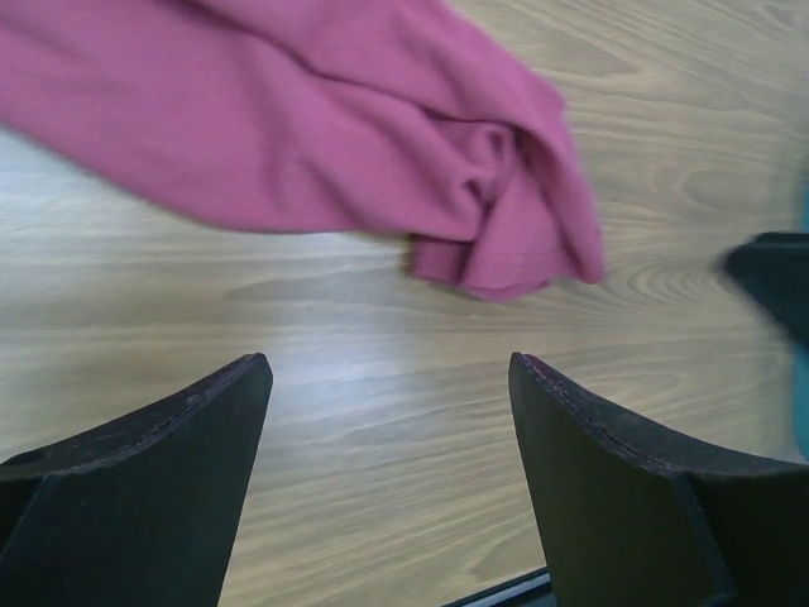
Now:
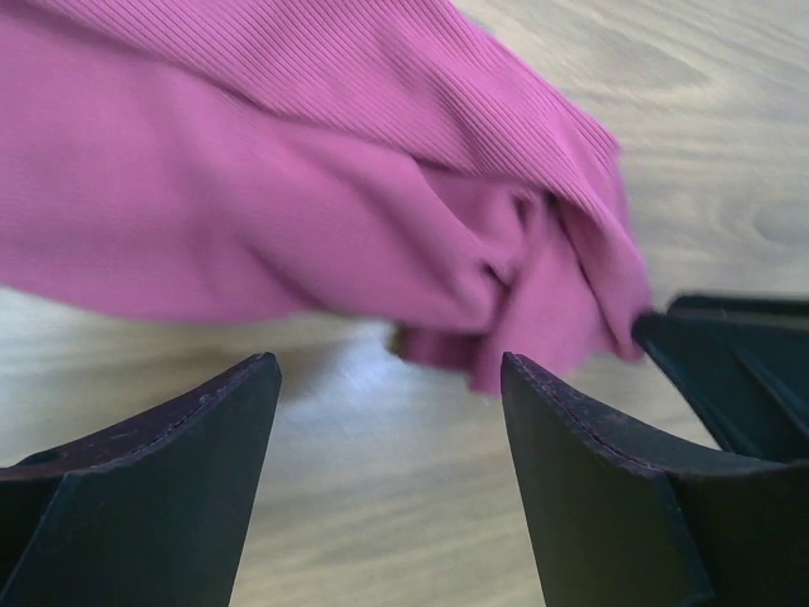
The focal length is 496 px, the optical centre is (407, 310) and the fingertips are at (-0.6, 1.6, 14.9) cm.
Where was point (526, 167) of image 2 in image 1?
[499, 111]
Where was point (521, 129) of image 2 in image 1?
[494, 85]
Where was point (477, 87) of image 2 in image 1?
[462, 56]
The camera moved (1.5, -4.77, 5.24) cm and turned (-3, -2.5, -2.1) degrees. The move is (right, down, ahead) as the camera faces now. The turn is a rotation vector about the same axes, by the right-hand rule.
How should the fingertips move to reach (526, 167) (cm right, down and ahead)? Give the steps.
Same point in image 1: (499, 111)
Lens distortion: small
Corrected for the turn = (499, 111) rotated by (3, 2.5, 2.1) degrees = (532, 82)
Shift in y = 82 - 167 = -85 px
Pixels from centre = 82 - 310 = -228 px
Depth = (focal length × move down - pixels from centre × move ahead) / shift = (496 × (-4.77) - (-228) × 5.24) / (-85) = (-2365.92 - (-1194.72)) / (-85) = -1171.2 / (-85) = 13.8 cm
Right of the camera = (x - centre x) × depth / focal length = (526 - 407) × 13.8 / 496 = 3.3 cm
Down from the camera = (y - centre y) × depth / focal length = (167 - 310) × 13.8 / 496 = -4.0 cm
Offset = (right, down, depth) - fingertips = (3.3, -4.0, 13.8) - (-0.6, 1.6, 14.9) = (3.9, -5.6, -1.1) cm
Between the fingers? no
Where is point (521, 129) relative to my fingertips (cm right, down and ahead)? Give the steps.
Same point in image 1: (494, 85)
Lens distortion: small
Corrected for the turn = (494, 85) rotated by (3, 2.5, 2.1) degrees = (528, 55)
Shift in y = 55 - 129 = -74 px
Pixels from centre = 55 - 310 = -255 px
Depth = (focal length × move down - pixels from centre × move ahead) / shift = (496 × (-4.77) - (-255) × 5.24) / (-74) = (-2365.92 - (-1336.2)) / (-74) = -1029.72 / (-74) = 13.9 cm
Right of the camera = (x - centre x) × depth / focal length = (521 - 407) × 13.9 / 496 = 3.2 cm
Down from the camera = (y - centre y) × depth / focal length = (129 - 310) × 13.9 / 496 = -5.1 cm
Offset = (right, down, depth) - fingertips = (3.2, -5.1, 13.9) - (-0.6, 1.6, 14.9) = (3.8, -6.7, -1.0) cm
Between the fingers? no
